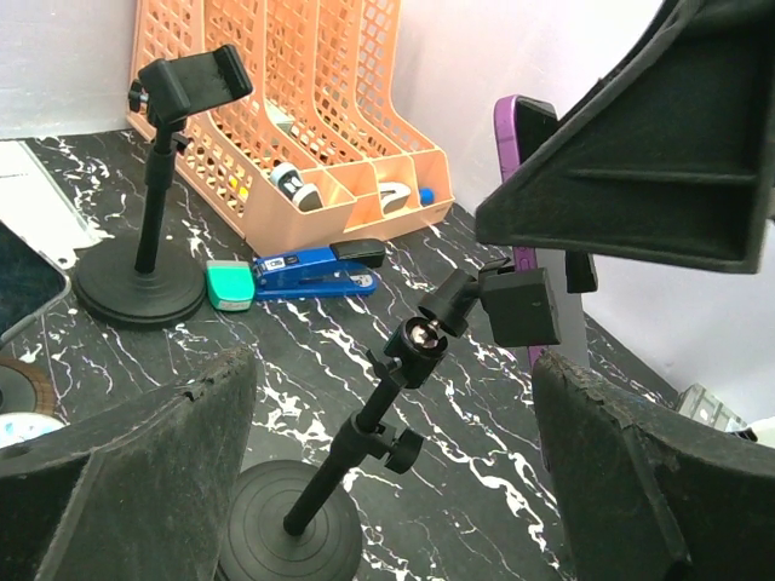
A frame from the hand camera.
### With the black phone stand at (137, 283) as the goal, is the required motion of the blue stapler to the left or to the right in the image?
Left.

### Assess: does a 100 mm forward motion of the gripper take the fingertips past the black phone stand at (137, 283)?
No.

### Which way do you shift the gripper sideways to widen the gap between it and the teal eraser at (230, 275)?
Right.

